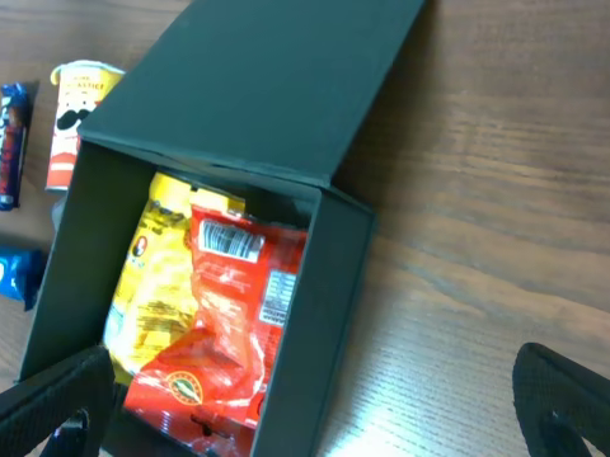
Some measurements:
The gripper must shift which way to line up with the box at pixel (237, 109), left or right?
left

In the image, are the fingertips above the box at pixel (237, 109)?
no

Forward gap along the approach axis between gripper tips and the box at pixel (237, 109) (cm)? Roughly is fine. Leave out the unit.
18

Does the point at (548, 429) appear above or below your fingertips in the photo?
below

